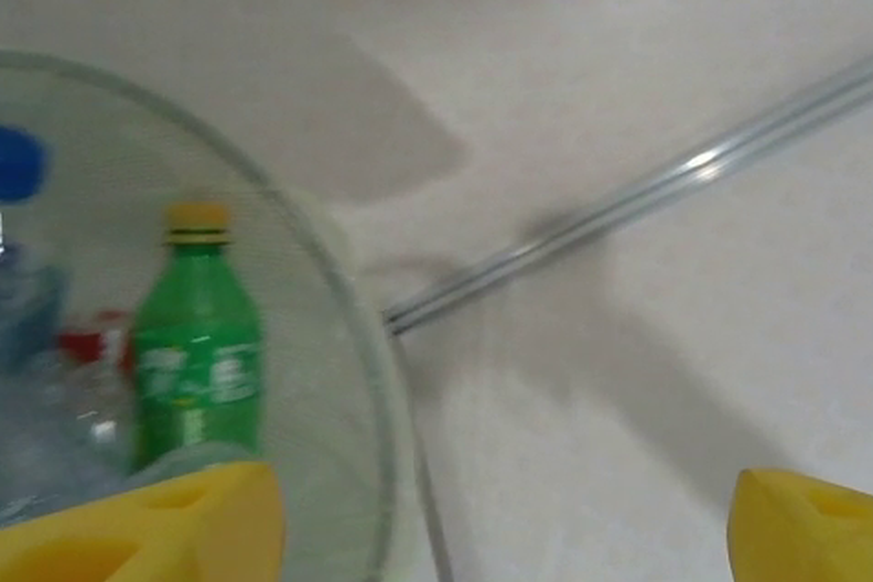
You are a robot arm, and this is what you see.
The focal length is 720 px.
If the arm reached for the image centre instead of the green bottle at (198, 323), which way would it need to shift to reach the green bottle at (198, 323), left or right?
Left.
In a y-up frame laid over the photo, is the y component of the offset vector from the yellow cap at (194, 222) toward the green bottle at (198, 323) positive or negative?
Negative.
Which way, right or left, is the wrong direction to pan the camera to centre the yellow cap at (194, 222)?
Right.
